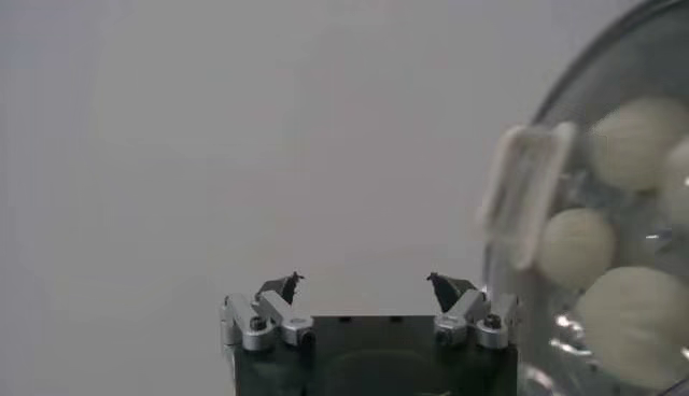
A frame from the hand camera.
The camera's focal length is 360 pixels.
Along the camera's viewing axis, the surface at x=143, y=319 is 54.3 centimeters out.
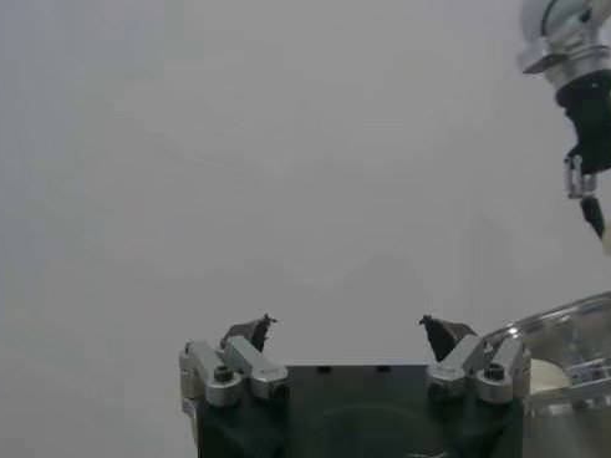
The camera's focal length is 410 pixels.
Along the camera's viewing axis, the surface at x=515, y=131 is 75.2 centimeters out.
